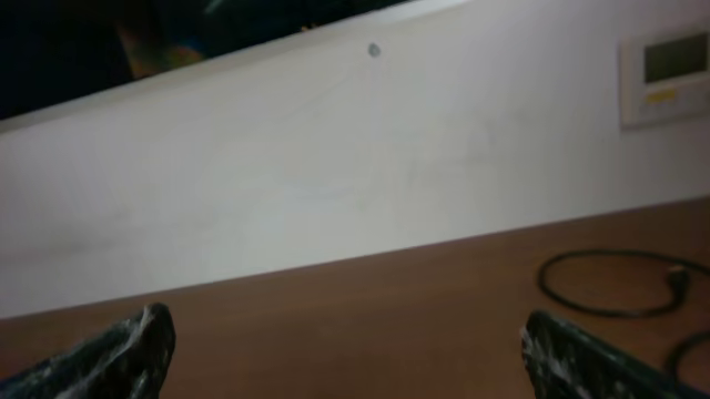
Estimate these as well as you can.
d(the surface at 234,238, the surface at 255,302): 5.4 in
the surface at 234,238 range from camera: 26.5 in
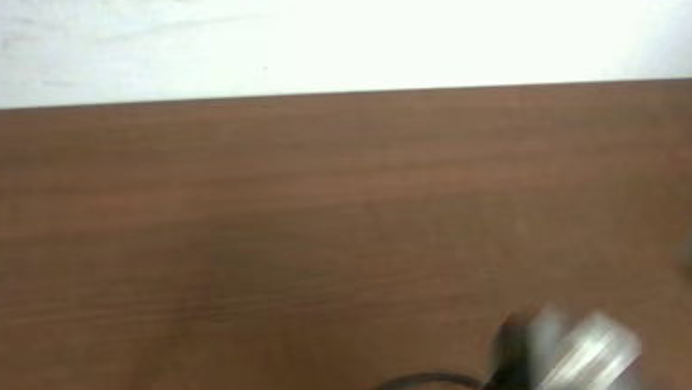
d(the surface at 150,74, the surface at 227,214): 6.4 in
the surface at 550,221 range from camera: 22.0 in
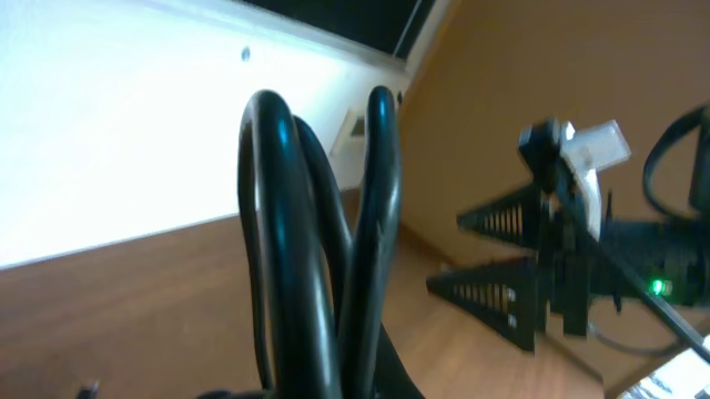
d(the surface at 127,65, the surface at 404,84): 28.2 in
the surface at 206,18 range from camera: 18.8 in
